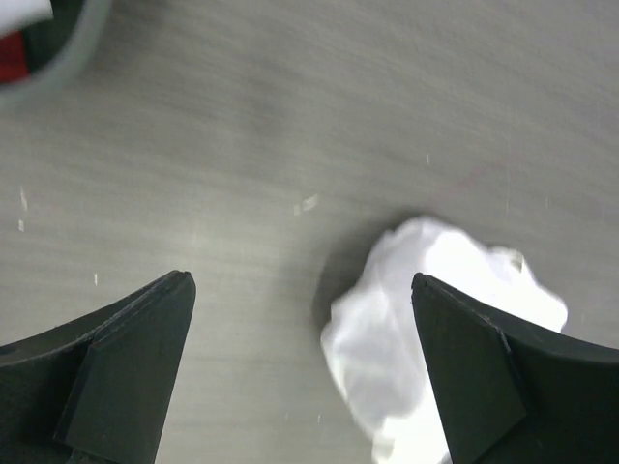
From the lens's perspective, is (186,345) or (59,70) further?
(186,345)

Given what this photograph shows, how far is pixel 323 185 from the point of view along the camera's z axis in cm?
29.7

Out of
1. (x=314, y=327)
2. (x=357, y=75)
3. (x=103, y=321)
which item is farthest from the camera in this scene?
(x=314, y=327)

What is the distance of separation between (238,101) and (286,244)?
112mm

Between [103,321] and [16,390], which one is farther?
[103,321]

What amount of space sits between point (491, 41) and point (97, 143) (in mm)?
308

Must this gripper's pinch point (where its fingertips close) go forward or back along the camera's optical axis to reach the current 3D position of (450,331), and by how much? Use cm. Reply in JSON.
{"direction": "back", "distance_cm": 3.9}

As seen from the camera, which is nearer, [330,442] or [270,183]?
[270,183]

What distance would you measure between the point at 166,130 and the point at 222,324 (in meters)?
0.15

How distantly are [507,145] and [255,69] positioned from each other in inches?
9.24

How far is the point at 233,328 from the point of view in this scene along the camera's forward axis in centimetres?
30.9

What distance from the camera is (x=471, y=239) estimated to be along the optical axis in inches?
14.24

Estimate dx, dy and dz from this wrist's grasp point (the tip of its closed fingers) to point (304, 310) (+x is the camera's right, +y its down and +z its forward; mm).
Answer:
(-2, 47, 176)

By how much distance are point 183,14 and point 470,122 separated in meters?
0.24

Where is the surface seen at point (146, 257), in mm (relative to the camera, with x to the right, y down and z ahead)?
(-117, 17, 270)

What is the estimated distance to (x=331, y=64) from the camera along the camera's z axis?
271 millimetres

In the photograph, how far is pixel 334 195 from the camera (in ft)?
0.99

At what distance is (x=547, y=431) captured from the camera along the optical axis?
6.8 centimetres

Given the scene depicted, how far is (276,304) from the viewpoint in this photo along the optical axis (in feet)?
1.03

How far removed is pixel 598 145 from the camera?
37.9cm

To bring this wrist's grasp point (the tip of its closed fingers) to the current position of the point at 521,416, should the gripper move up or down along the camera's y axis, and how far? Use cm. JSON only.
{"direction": "down", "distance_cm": 1.8}

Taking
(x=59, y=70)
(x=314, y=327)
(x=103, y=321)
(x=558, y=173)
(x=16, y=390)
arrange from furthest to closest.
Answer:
(x=558, y=173) > (x=314, y=327) > (x=59, y=70) > (x=103, y=321) > (x=16, y=390)

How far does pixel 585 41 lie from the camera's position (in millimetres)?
336

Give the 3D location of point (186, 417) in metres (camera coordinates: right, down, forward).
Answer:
(-0.105, 0.155, 0.319)

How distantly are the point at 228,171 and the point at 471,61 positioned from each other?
0.706 ft

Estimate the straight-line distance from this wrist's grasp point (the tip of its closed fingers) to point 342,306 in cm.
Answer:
14.2

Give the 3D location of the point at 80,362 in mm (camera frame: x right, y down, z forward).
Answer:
(-46, 26, 75)
